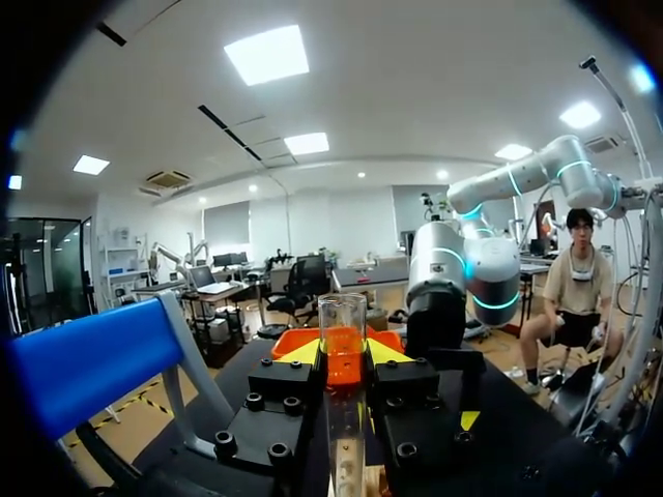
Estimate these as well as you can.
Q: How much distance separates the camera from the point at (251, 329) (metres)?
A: Around 2.773 metres.
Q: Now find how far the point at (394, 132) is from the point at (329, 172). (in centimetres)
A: Roughly 166.2 centimetres in a straight line.
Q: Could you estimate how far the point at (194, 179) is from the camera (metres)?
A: 3.314 metres.
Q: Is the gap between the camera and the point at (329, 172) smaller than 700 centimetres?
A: Yep.
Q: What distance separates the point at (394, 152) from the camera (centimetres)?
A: Close to 343.6 centimetres.
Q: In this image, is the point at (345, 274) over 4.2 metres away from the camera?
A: Nope.
